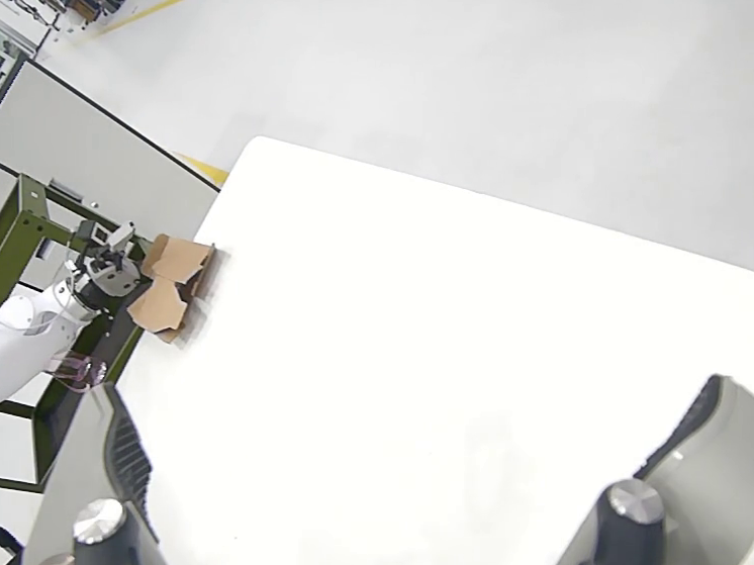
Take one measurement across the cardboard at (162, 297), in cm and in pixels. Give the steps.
Real size ≈ 14.4 cm
Endpoints: (149, 331), (186, 240)
Apparent size = √((186 − 149)² + (331 − 240)²) = 98 px
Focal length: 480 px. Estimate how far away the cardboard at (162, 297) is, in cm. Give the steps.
Distance = focal length × real size / apparent size = 480 × 14.4 / 98 = 70.5 cm
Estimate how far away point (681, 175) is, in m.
0.96
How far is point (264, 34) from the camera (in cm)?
252.3
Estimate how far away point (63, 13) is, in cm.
468.5
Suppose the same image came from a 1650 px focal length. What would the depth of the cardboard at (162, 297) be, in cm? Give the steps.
Distance = focal length × real size / apparent size = 1650 × 14.4 / 98 = 242.4 cm
